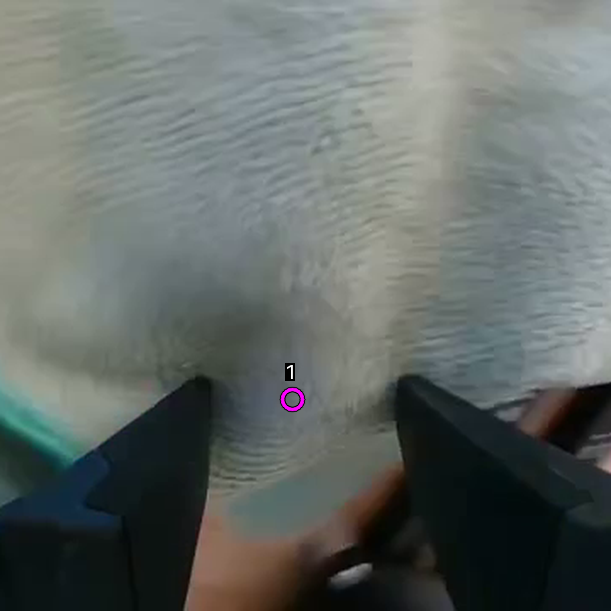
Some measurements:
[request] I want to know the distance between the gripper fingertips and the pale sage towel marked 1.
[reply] 0.9 cm
